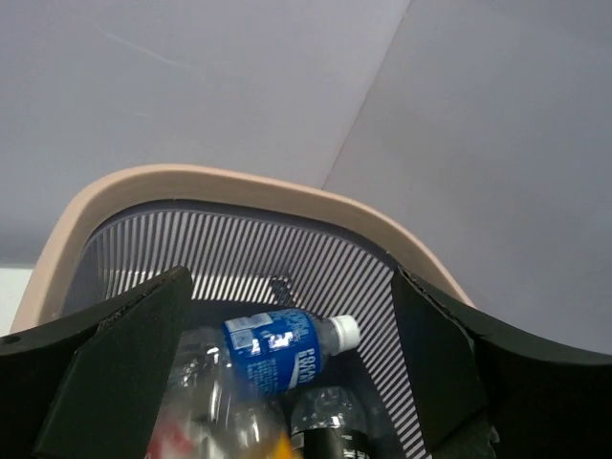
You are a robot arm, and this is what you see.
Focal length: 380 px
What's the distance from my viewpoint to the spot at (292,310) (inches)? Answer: 12.4
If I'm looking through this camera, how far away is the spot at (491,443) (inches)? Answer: 2.9
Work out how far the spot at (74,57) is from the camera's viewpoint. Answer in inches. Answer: 16.9
